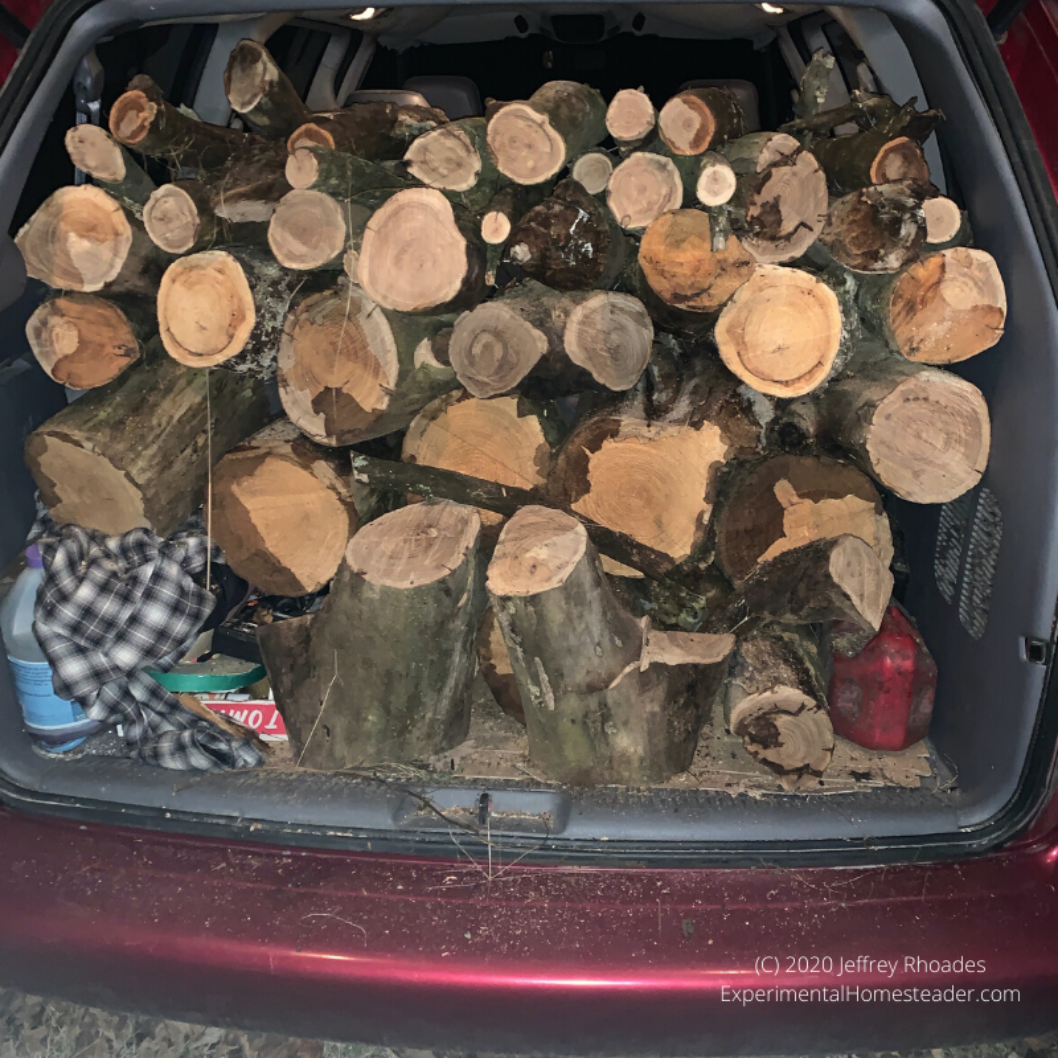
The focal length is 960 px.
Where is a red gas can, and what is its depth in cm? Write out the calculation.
Pixel: (885, 688)
Edges: (866, 747), (906, 616)
Size in the image = sqrt((906 - 866)^2 + (747 - 616)^2) = 137 px
Actual size: about 17.8 cm
Distance from the camera = focal length * actual size / size in the image = 960 * 17.8 / 137 = 124.7 cm
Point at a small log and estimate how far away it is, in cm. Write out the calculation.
Pixel: (595, 668)
Edges: (508, 523), (667, 776)
Size in the image = sqrt((667 - 508)^2 + (776 - 523)^2) = 299 px
Actual size: about 35.2 cm
Distance from the camera = focal length * actual size / size in the image = 960 * 35.2 / 299 = 113.0 cm
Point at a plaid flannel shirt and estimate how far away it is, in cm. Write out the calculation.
Pixel: (131, 636)
Edges: (76, 525), (192, 769)
Size in the image = sqrt((192 - 76)^2 + (769 - 525)^2) = 270 px
Actual size: about 35.1 cm
Distance from the camera = focal length * actual size / size in the image = 960 * 35.1 / 270 = 124.8 cm
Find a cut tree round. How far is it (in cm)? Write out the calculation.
Pixel: (796, 512)
Edges: (716, 525), (880, 497)
Size in the image = sqrt((880 - 716)^2 + (525 - 497)^2) = 166 px
Actual size: about 20.7 cm
Distance from the camera = focal length * actual size / size in the image = 960 * 20.7 / 166 = 119.7 cm
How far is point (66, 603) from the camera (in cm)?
120.4
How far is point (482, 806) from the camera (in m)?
1.11
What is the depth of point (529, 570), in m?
1.06
